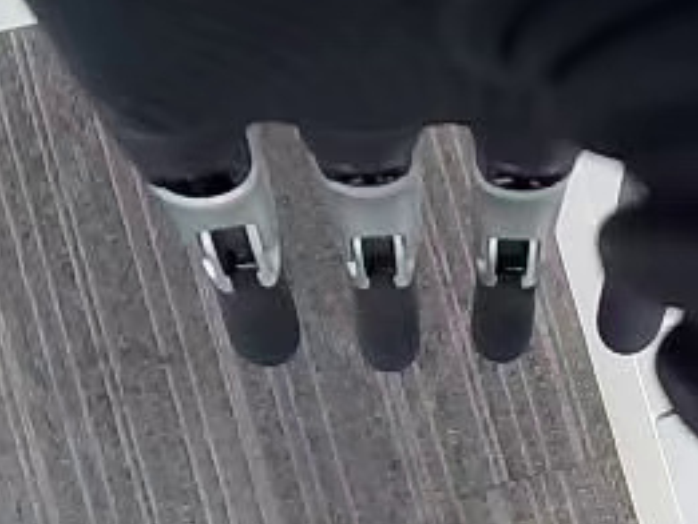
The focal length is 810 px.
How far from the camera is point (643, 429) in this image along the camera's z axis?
0.56m

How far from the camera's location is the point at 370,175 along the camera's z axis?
165mm

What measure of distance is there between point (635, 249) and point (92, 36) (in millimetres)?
56

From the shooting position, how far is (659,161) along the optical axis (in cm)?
6.1

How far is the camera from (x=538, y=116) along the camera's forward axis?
0.08m

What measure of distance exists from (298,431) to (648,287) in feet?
1.90

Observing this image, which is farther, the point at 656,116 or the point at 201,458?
the point at 201,458

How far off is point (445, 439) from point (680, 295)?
569 millimetres

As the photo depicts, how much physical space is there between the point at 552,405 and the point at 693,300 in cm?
57.7

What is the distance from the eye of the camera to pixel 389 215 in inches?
6.91

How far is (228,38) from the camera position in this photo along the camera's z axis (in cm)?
8.4

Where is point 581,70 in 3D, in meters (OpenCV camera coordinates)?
(0.018, -0.015, 0.065)

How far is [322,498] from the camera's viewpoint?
2.004 ft

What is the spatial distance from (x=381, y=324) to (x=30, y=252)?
55.0 cm

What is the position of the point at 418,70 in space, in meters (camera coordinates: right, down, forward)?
(0.007, -0.018, 0.082)

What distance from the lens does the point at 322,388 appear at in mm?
637

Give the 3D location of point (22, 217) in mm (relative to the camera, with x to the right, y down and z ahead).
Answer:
(-244, -27, 705)

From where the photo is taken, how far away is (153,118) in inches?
3.93

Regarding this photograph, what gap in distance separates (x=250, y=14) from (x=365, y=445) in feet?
1.85
